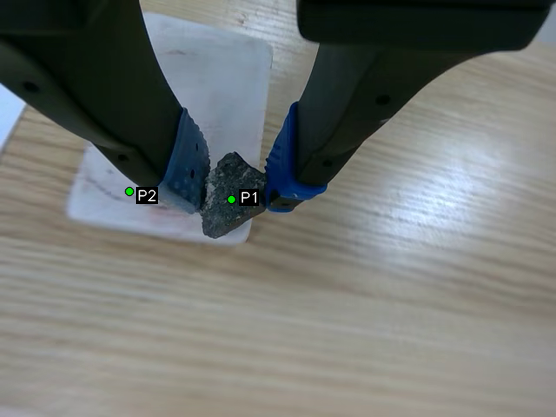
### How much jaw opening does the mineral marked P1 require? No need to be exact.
0.02 meters

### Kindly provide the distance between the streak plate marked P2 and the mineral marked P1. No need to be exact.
0.04 meters

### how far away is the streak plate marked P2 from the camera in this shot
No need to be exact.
0.13 meters

